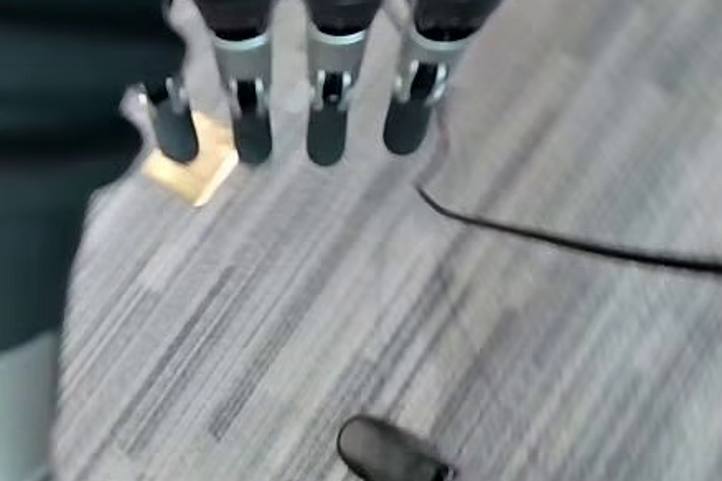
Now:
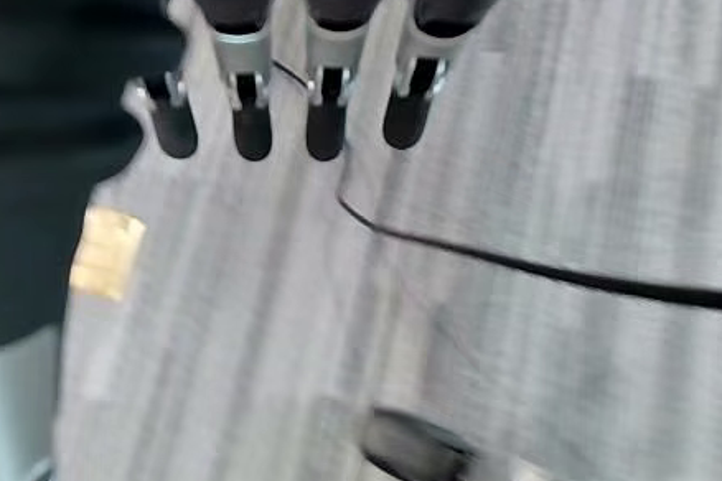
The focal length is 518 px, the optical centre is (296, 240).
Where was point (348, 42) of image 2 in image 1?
on the gripper
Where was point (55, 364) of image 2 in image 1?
on the gripper
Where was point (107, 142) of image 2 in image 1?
on the gripper
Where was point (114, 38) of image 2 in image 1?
on the gripper
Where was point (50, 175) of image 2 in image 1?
on the gripper
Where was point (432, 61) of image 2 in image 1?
on the gripper
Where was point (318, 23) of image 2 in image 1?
on the gripper
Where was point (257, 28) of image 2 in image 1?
on the gripper
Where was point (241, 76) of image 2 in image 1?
on the gripper
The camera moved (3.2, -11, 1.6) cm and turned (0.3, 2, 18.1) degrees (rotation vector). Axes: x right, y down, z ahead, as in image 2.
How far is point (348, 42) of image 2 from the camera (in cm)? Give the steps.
Same point in image 1: it moves with the camera, so can't triangulate
Depth: about 14.9 cm
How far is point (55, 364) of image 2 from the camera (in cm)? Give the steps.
Same point in image 1: it moves with the camera, so can't triangulate
Depth: about 7.4 cm
